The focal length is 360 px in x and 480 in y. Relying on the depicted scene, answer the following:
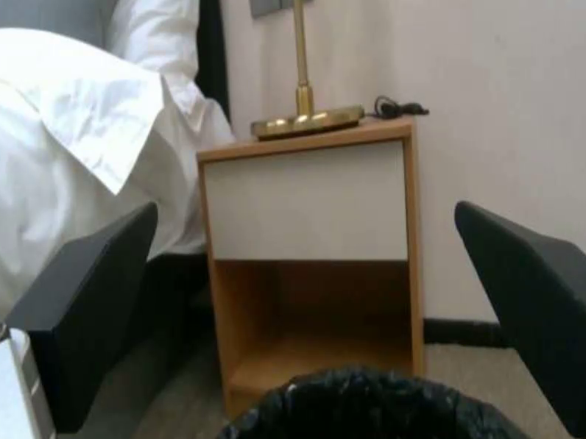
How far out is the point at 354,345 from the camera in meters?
0.820

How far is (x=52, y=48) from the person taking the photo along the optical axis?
472mm

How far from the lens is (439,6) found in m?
0.795

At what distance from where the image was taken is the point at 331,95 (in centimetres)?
90.9

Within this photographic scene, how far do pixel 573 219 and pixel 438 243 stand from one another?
266 mm

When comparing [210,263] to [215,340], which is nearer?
[210,263]

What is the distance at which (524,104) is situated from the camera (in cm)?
77.7

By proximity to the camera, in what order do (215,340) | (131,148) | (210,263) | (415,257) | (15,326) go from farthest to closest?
(215,340), (210,263), (415,257), (131,148), (15,326)

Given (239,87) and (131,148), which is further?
(239,87)

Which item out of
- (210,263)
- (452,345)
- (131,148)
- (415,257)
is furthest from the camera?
(452,345)

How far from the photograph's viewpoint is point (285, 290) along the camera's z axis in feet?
3.354

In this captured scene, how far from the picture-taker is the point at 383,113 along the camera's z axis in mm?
848

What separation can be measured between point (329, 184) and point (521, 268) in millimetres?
502

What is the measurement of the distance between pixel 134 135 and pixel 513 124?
2.500 feet

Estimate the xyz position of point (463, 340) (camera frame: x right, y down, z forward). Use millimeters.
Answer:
(412, 221, 899)

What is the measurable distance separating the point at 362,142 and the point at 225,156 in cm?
24.6

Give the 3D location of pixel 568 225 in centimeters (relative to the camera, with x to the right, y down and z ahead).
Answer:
(58.4, 0.9, 79.2)

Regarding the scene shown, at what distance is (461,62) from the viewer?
0.801m

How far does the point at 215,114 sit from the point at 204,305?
1.437 ft

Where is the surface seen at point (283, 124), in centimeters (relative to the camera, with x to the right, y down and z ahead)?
(-1.9, -13.0, 65.4)

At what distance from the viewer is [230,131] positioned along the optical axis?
37.79 inches

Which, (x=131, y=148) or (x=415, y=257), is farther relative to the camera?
(x=415, y=257)

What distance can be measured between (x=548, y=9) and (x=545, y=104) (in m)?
0.140
